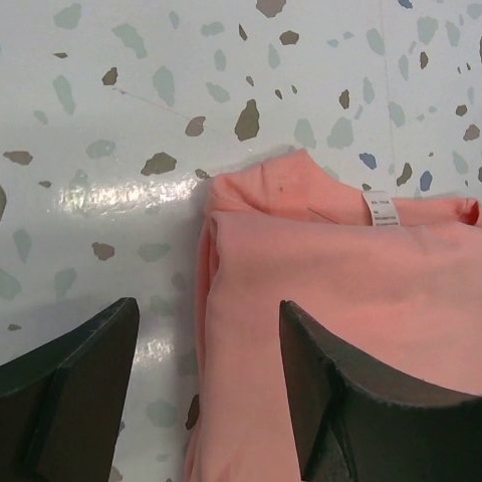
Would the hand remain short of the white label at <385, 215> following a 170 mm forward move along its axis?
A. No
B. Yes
A. No
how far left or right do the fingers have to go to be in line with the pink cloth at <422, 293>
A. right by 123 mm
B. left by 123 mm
A. right by 123 mm
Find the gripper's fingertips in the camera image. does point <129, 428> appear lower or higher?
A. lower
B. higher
A. lower
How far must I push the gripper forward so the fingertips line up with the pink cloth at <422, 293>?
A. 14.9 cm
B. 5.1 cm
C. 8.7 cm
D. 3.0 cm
B. 5.1 cm
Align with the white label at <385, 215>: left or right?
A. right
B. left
A. right
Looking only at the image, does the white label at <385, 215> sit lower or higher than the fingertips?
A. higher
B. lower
A. higher
